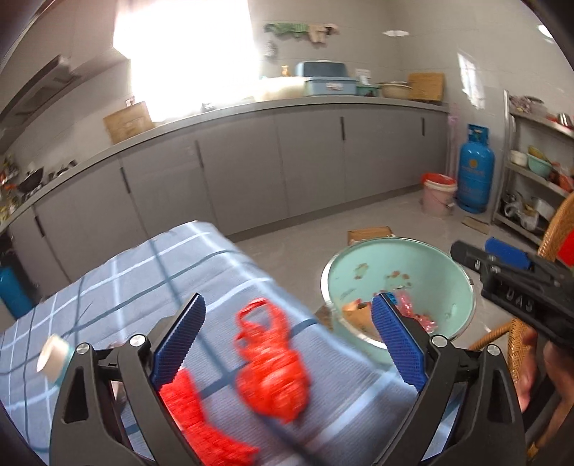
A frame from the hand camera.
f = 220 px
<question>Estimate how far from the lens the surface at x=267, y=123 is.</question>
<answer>103.9 centimetres</answer>
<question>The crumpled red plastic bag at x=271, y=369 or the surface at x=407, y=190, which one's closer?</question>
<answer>the crumpled red plastic bag at x=271, y=369</answer>
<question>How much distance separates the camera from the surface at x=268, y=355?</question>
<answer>16.4 centimetres</answer>
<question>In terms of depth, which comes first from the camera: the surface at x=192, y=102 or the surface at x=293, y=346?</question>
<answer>the surface at x=293, y=346</answer>
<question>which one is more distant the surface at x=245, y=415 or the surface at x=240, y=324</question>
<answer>the surface at x=240, y=324</answer>
